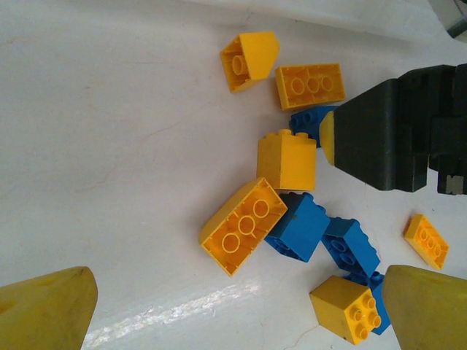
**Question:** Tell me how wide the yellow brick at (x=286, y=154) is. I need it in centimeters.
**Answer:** Close to 4 centimeters.

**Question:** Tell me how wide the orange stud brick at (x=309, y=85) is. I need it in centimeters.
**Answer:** Close to 3 centimeters.

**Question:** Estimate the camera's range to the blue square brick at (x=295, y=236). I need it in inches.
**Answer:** Around 8 inches.

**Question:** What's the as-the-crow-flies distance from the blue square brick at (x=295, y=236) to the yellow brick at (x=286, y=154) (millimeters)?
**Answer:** Roughly 58 millimeters.

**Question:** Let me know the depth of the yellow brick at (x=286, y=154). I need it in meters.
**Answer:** Estimated at 0.20 meters.

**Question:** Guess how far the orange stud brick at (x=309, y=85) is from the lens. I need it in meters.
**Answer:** Looks like 0.23 meters.

